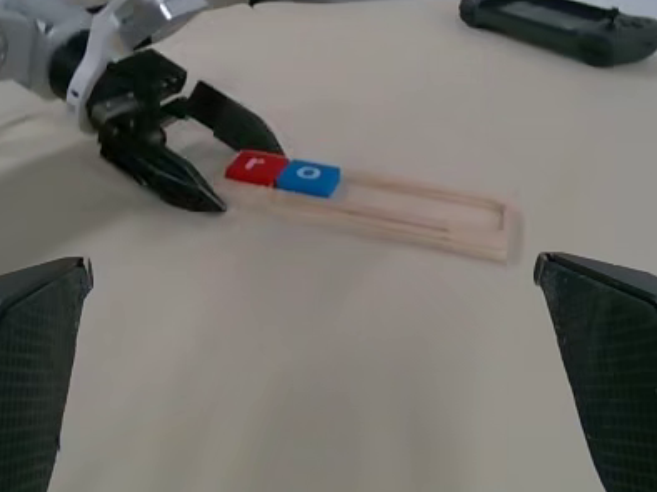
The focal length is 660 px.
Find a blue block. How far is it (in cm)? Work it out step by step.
Pixel: (310, 179)
Edges: (283, 173), (338, 184)
Size in the image = √((338 - 283)² + (184 - 173)²) = 56 px
Actual size ≈ 3.4 cm
Distance = focal length × actual size / size in the image = 660 × 3.4 / 56 = 40.1 cm
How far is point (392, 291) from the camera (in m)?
0.321
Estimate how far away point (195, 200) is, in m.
0.368
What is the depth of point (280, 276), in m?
0.328
